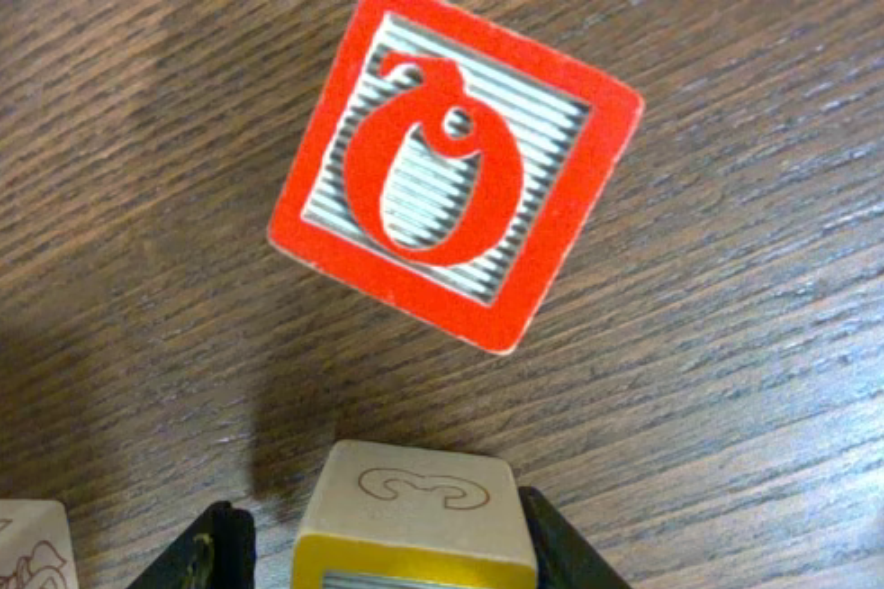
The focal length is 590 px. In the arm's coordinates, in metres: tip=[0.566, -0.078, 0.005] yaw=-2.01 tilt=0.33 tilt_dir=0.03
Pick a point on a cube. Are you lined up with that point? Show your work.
Cube: at (416, 568)
Where the gripper would land: (353, 532)
Error right in the picture: about 0.011 m
Error up in the picture: about 0.009 m, ignoring height (the point only appears below the landing spot because of the viewpoint)
Picture right, in the arm's axes = (cos(yaw), sin(yaw)) = (cos(-2.01), sin(-2.01)) = (-0.425, -0.905)
Picture up, in the arm's axes = (-sin(yaw), cos(yaw)) = (0.905, -0.425)
Move = error right * picture right + error up * picture up = 0.011 * (-0.425, -0.905) + 0.009 * (0.905, -0.425) = (0.003, -0.014) m
Goal = tip + move = (0.566, -0.078) + (0.003, -0.014) = (0.569, -0.092) m
Length of the move = sqrt(0.003^2 + (-0.014)^2) = 0.014 m
Lined up (within 0.02 m)? 0.014 < 0.02, so yes
